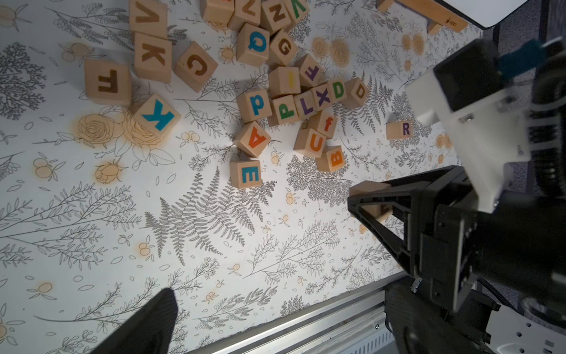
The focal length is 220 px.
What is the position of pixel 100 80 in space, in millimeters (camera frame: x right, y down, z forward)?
(-154, -76, 181)

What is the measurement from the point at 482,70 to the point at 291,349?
0.389 meters

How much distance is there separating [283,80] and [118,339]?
258 mm

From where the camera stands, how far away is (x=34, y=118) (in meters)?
0.184

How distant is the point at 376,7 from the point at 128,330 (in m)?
0.489

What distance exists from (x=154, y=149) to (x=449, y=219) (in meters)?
0.258

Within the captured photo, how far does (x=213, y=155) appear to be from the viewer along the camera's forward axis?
26.1 cm

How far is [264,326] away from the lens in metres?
0.318

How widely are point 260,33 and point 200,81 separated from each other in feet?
0.296

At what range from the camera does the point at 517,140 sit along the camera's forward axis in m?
0.129

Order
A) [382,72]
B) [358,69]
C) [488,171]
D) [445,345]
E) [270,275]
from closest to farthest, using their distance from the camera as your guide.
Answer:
[445,345] < [488,171] < [270,275] < [358,69] < [382,72]

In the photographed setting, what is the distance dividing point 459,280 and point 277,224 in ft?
0.697

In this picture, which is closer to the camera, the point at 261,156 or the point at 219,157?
the point at 219,157

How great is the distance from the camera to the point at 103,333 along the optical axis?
0.727ft

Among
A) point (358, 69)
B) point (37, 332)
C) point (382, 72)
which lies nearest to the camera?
point (37, 332)

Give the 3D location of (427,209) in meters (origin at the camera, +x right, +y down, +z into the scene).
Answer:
(0.090, 0.019, 0.139)

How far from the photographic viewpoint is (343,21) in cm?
34.2

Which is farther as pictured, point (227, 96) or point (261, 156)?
point (261, 156)

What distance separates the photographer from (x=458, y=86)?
0.428 ft

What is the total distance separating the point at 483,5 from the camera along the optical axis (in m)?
0.392

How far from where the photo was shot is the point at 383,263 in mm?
437

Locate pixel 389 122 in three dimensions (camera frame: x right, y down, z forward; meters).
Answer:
(0.200, -0.097, 0.415)

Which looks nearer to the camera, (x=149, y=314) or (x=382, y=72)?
(x=149, y=314)
